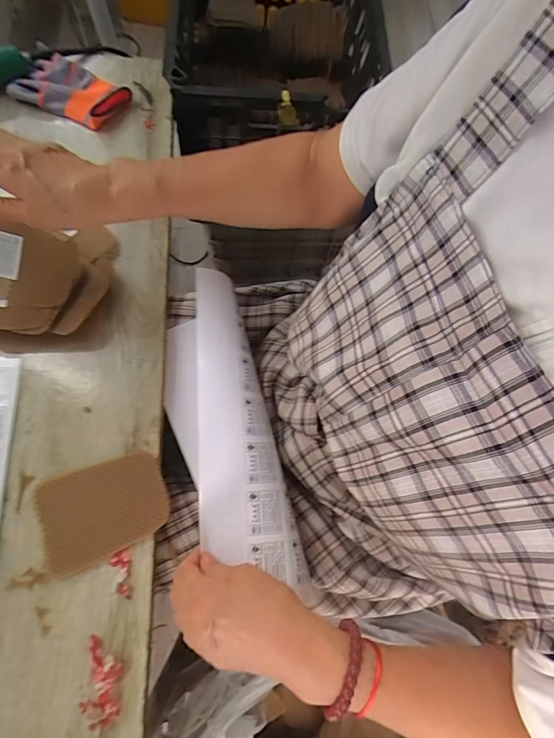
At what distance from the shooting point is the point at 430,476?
0.736 feet

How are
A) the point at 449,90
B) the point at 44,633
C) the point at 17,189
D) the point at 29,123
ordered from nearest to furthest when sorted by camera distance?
the point at 449,90 → the point at 17,189 → the point at 44,633 → the point at 29,123

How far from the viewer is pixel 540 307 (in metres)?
0.185

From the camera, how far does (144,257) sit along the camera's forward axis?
0.484 m

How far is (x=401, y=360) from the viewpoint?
0.737 ft

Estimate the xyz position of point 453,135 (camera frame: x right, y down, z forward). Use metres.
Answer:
(0.101, -0.135, 0.222)

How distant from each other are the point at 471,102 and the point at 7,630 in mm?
552

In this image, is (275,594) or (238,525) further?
(238,525)

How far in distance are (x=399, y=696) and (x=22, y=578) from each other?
13.36 inches

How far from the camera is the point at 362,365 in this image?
0.247 m

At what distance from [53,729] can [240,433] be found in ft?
0.991

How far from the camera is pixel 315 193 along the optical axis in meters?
0.376

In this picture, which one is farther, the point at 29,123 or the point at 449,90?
the point at 29,123

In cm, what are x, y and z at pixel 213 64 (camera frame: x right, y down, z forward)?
(-11.9, -57.0, 72.1)

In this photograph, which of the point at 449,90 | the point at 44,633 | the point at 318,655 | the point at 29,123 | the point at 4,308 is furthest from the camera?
the point at 29,123

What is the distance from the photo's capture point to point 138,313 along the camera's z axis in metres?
0.462

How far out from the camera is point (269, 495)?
361 millimetres

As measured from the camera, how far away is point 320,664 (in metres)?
0.259

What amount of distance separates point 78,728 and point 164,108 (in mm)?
716

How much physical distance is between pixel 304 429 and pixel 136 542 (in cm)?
20.1

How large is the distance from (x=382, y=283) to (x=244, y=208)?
193 mm

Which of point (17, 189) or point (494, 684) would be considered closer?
point (494, 684)

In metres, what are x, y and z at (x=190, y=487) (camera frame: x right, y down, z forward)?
(-0.100, 0.137, 0.445)
